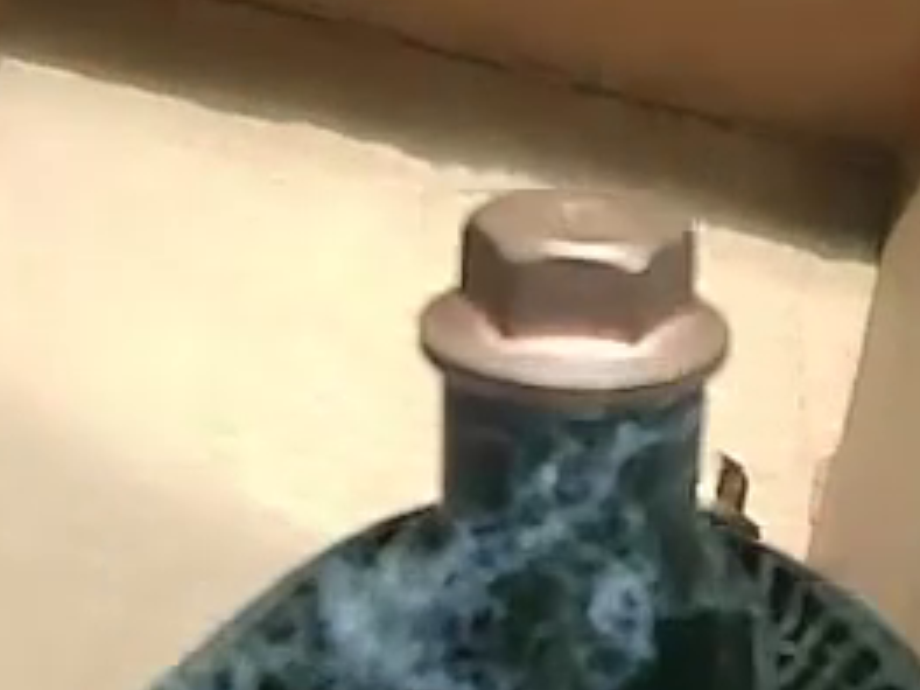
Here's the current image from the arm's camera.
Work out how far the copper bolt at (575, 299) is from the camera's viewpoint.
10.3 centimeters

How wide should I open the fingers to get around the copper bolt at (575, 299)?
1.7 centimeters

